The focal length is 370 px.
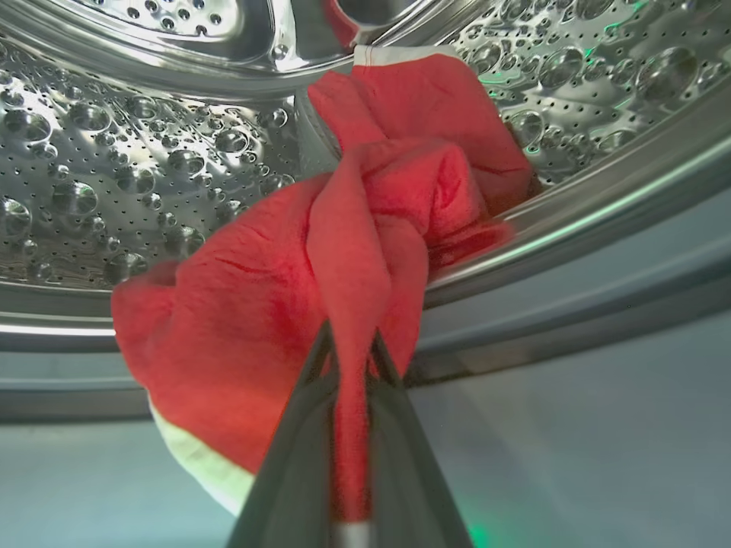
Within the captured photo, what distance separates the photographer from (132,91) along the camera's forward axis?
0.29 meters

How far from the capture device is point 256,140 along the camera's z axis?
0.30 m

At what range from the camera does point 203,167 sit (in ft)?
0.93

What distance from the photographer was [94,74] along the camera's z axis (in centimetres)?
27.7

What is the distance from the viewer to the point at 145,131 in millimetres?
280

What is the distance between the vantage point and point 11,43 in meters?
0.25

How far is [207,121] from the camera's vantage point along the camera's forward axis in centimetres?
29.7

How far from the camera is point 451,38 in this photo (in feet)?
0.91

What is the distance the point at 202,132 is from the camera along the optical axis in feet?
0.96
